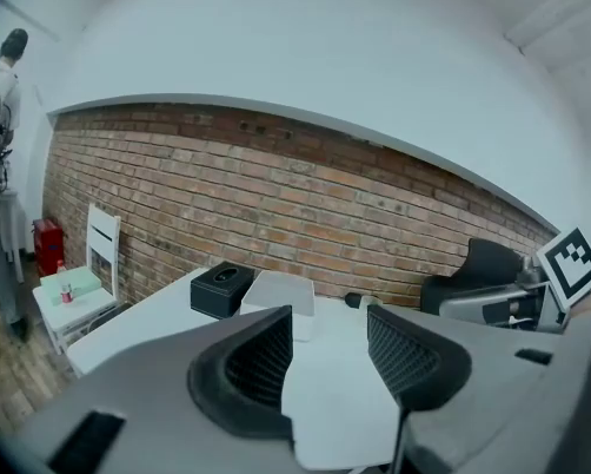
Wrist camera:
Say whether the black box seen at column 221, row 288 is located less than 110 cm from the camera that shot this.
yes
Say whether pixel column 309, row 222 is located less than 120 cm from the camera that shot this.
yes
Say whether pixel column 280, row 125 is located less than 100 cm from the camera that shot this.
yes
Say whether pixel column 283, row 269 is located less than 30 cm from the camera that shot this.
no
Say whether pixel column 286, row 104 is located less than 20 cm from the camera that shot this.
no
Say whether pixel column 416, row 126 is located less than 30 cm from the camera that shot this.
no
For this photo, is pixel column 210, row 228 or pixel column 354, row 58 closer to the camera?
pixel column 354, row 58
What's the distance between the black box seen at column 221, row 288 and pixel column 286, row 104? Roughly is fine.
60 cm
